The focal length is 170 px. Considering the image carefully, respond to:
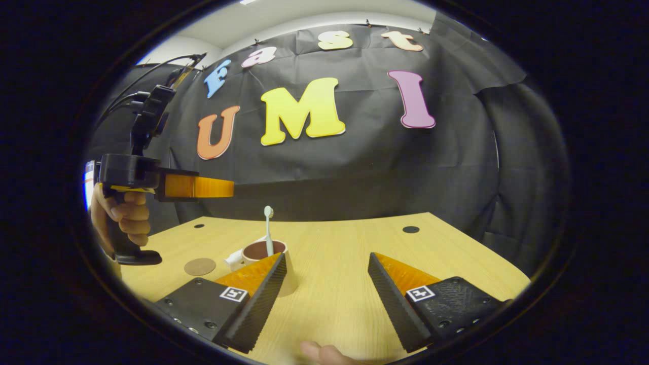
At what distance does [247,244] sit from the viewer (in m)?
0.446

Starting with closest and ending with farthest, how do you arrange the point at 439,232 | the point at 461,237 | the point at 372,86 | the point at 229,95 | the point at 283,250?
1. the point at 283,250
2. the point at 461,237
3. the point at 439,232
4. the point at 372,86
5. the point at 229,95

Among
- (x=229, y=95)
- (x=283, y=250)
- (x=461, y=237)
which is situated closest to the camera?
(x=283, y=250)

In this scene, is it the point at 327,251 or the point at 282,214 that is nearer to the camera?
the point at 327,251

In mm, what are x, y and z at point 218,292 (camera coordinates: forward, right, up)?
(66, -59, -61)

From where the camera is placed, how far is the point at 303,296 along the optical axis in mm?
226

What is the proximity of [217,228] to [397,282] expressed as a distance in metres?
0.699

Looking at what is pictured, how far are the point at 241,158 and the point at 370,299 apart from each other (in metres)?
0.733

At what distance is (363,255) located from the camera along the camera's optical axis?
1.162 ft

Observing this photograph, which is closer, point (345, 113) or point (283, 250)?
point (283, 250)

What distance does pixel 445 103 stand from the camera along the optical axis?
0.460 meters

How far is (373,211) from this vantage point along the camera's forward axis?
61.5cm

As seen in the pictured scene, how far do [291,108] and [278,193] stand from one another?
1.332ft

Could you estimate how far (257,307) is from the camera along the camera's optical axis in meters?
0.070

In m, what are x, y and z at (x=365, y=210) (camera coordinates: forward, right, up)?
(0.619, 0.164, -0.052)

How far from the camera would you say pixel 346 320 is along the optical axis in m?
0.165

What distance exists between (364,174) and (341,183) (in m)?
0.092

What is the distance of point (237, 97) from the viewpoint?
635 mm

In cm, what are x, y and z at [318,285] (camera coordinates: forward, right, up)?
(25.8, -0.7, -17.3)

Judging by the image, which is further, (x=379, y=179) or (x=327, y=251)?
(x=379, y=179)

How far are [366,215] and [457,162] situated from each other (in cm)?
47.8

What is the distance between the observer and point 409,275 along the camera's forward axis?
3.80 inches

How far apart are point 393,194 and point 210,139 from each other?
930 mm
